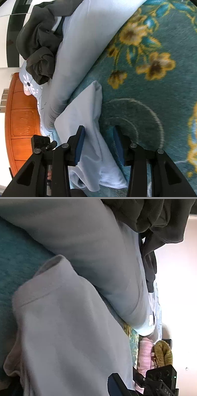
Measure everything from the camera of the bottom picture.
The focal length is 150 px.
Between the spot at pixel (187, 381) and the pale lilac garment at (64, 333), the object deeper in the scene is the spot at pixel (187, 381).
The spot at pixel (48, 300) sits 9.3 centimetres from the camera.
The spot at pixel (147, 376) lies at roughly 31.3 centimetres from the camera.
Looking through the camera, the spot at pixel (1, 359) is about 8.7 centimetres away.
The z-distance from the camera to the spot at pixel (59, 357) is 10.0 centimetres.
The distance separating the spot at pixel (147, 376) and the pale lilac garment at (64, 333) is roughly 29.5 centimetres.
Of the spot at pixel (192, 362) and the spot at pixel (57, 301), the one with the larger depth is the spot at pixel (192, 362).
